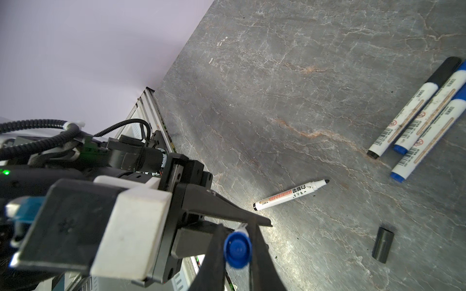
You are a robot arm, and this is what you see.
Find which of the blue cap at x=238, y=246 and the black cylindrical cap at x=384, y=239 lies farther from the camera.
the black cylindrical cap

